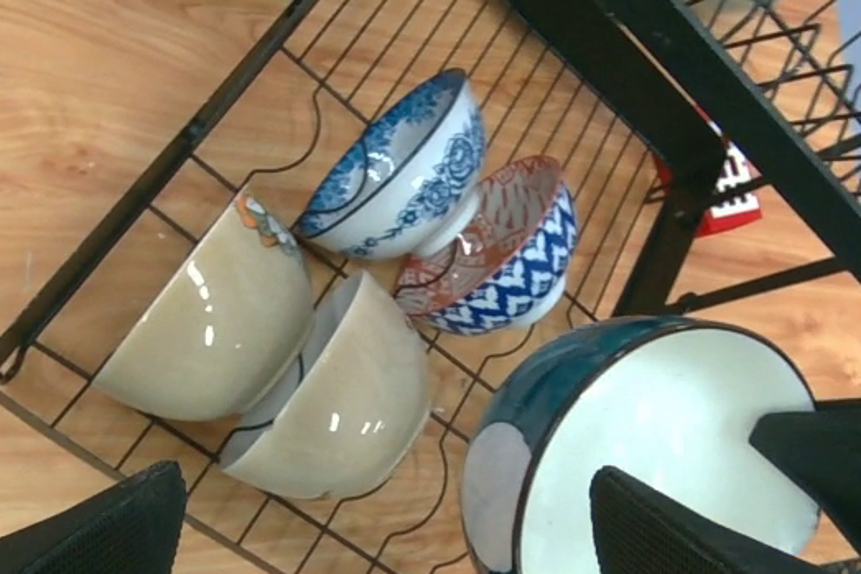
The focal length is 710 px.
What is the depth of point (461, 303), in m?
0.36
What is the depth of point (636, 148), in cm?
53.1
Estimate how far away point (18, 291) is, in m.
0.36
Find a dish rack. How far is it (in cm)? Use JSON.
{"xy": [585, 104], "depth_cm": 50.9}
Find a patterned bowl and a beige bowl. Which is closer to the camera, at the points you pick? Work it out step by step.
Patterned bowl: at (390, 208), depth ≈ 33.3 cm
Beige bowl: at (211, 344), depth ≈ 28.1 cm
Comparison: 28.1 < 33.3
Closer: beige bowl
